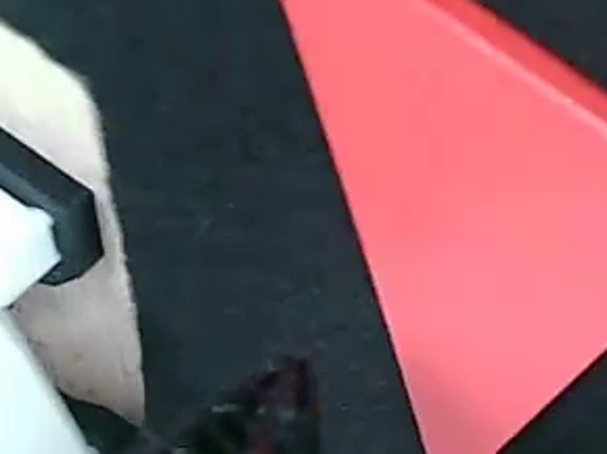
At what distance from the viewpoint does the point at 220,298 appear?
0.15 metres

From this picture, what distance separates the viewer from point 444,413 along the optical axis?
145 millimetres

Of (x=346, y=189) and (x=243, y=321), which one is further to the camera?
(x=243, y=321)

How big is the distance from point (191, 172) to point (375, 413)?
1.97 inches

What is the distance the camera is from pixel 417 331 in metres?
0.14

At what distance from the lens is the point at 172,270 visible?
15.5 centimetres

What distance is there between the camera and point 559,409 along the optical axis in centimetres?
14.3

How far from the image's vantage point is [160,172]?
0.480ft

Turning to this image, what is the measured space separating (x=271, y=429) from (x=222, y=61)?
0.168ft

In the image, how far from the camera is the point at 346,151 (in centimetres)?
12.9

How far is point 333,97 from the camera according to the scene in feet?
0.41

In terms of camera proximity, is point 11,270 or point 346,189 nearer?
point 346,189

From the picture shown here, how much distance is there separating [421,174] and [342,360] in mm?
41

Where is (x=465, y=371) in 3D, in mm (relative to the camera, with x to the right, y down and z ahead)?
(24, 21, 138)

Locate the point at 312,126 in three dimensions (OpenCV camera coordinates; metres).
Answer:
(0.001, -0.014, 0.133)

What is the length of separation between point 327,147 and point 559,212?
1.34 inches

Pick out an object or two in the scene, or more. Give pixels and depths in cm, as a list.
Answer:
- red triangle [492,247]: 12.5 cm
